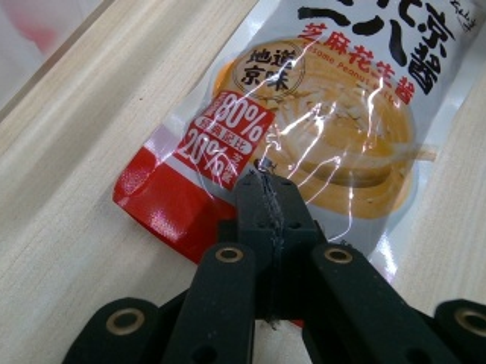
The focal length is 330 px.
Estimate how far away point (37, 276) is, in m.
0.099
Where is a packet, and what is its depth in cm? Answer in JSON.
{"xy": [310, 106], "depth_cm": 10.7}
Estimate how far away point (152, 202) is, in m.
0.106
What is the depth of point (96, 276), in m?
0.101
